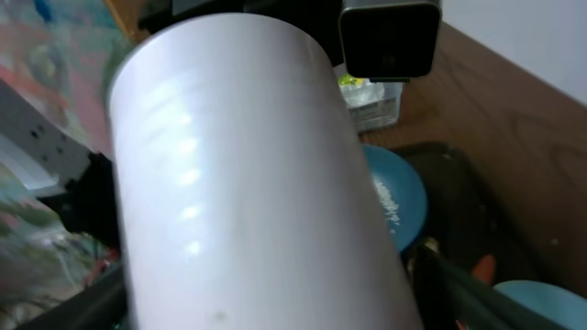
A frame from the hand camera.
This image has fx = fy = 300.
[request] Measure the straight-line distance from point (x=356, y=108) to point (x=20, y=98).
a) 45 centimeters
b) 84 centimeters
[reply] a
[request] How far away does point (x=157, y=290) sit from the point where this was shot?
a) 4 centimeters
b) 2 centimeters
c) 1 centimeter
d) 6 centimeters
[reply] d
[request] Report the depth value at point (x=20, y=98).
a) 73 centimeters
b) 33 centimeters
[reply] b
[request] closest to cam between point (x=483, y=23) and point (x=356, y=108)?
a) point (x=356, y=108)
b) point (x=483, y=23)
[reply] a
